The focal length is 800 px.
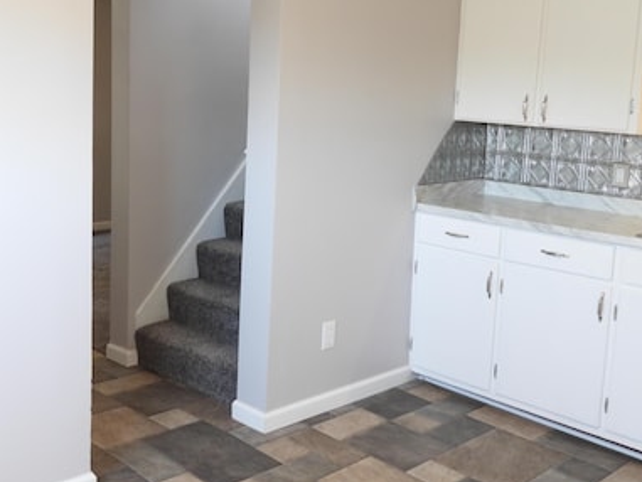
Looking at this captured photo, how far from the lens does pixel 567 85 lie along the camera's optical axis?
367cm

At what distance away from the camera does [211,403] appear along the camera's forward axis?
3.65 m

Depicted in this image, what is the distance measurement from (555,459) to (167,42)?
2526mm

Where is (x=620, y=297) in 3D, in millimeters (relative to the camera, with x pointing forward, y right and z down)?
(3309, 1173, 216)

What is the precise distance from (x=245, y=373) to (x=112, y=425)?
0.60 m

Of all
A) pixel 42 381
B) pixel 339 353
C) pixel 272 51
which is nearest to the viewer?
pixel 42 381

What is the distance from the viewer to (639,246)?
10.6 feet

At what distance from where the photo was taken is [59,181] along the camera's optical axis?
2486 millimetres

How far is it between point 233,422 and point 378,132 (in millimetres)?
1425

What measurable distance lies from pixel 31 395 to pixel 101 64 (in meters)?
5.12

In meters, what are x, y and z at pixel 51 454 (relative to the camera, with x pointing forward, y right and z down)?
(2.65, -0.90, 0.71)

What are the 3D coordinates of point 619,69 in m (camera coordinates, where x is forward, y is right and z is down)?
(3.52, 1.27, -0.74)

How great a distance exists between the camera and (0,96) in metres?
2.28

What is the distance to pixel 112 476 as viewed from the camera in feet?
9.63

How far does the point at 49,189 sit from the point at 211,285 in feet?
5.49

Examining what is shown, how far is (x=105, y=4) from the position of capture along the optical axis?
683cm

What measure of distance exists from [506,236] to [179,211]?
5.24 ft

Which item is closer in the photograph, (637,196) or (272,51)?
(272,51)

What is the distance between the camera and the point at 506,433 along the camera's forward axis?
3.58m

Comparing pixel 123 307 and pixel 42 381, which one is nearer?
pixel 42 381

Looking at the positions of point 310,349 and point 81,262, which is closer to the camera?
point 81,262

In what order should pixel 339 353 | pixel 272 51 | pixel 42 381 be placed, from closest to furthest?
1. pixel 42 381
2. pixel 272 51
3. pixel 339 353

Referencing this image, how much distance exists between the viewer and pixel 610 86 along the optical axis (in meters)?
3.56
